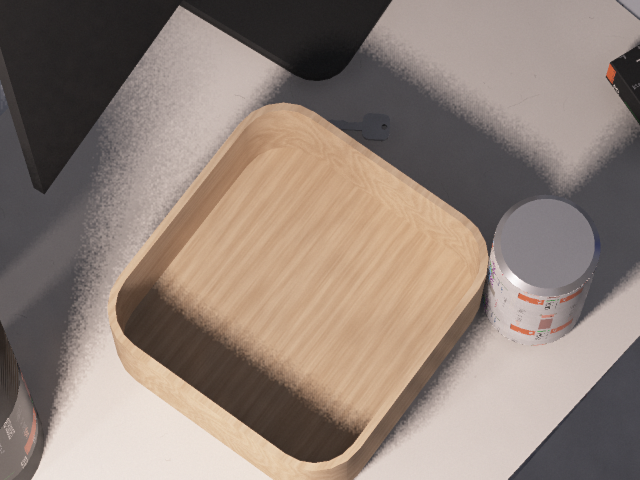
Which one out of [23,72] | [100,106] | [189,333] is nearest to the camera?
[23,72]

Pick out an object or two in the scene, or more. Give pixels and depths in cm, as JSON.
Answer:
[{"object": "can", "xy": [540, 269], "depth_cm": 165.9}]

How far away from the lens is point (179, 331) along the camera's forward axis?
1770mm

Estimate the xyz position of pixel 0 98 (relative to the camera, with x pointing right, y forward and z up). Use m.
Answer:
(-0.215, 1.823, 0.095)

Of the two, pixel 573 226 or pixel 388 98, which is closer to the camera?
pixel 573 226

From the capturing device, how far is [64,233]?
5.883 ft

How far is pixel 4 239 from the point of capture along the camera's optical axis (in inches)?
70.54

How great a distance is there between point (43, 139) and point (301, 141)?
0.844ft

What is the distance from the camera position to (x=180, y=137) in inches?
71.40

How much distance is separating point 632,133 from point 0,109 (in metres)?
0.425

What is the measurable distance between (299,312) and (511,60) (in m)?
0.229

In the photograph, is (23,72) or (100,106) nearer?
(23,72)

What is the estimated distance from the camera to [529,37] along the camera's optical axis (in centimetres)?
183.6

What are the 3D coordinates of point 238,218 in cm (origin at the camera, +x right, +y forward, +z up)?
(-5.4, 179.3, 1.4)

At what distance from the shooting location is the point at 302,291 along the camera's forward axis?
5.834 ft

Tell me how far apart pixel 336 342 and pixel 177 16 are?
0.255 m

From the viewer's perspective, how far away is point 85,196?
180.1cm

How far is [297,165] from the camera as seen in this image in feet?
5.921
